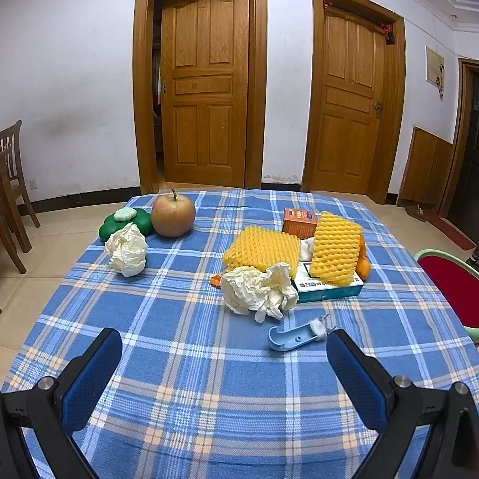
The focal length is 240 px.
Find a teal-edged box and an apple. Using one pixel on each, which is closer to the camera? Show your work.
Teal-edged box: at (311, 290), depth ≈ 25.1 cm
Apple: at (172, 211), depth ≈ 33.7 cm
Compare the depths: 25.1 < 33.7
Closer: teal-edged box
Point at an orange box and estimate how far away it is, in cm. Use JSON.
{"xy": [300, 222], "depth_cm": 32.9}
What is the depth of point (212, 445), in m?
0.138
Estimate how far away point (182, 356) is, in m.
0.203
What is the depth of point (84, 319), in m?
0.228
